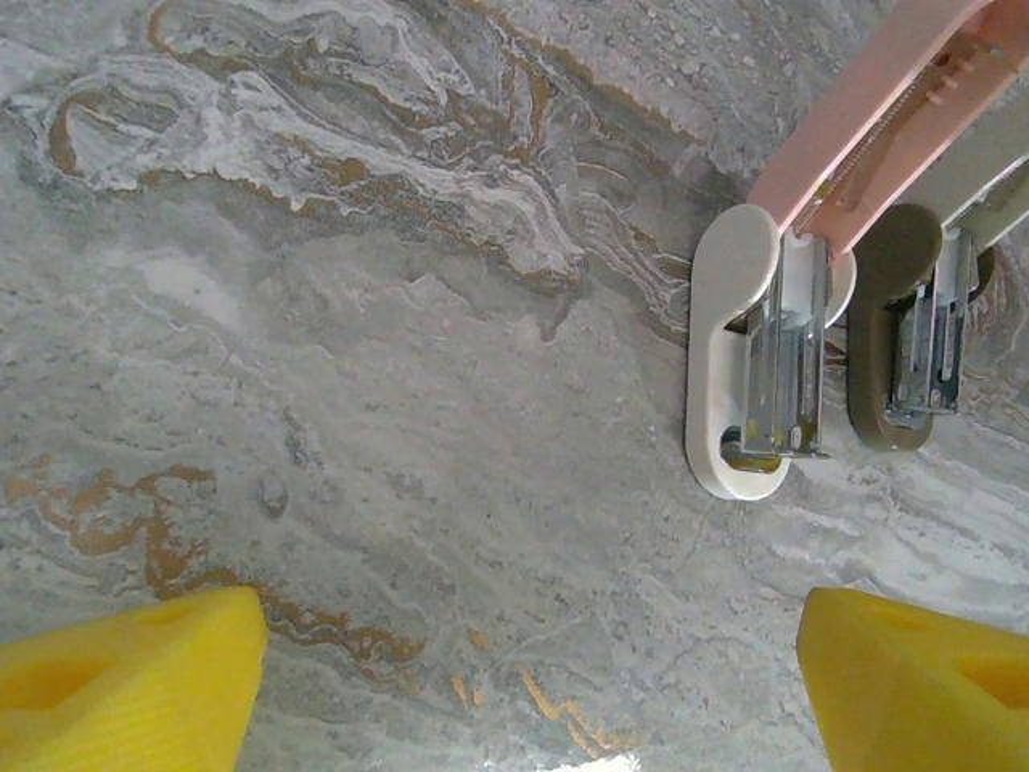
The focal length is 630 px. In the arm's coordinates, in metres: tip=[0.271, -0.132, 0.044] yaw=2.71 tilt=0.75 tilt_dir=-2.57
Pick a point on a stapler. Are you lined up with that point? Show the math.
Stapler: at (756, 370)
Going straight down, the gripper lands at: (456, 594)
Error right in the image ≈ 0.064 m
Error up in the image ≈ 0.047 m
Image right, in the arm's axes = (cos(yaw), sin(yaw)) = (cos(2.71), sin(2.71)) = (-0.908, 0.418)
Image up, in the arm's axes = (-sin(yaw), cos(yaw)) = (-0.418, -0.908)
Move = error right × image right + error up × image up = 0.064 × (-0.908, 0.418) + 0.047 × (-0.418, -0.908) = (-0.078, -0.016) m
Target = tip + move = (0.271, -0.132) + (-0.078, -0.016) = (0.193, -0.148) m
Distance to move = √((-0.078)² + (-0.016)²) = 0.080 m
Lined up (within 0.02 m)? 0.080 ≥ 0.02, so no
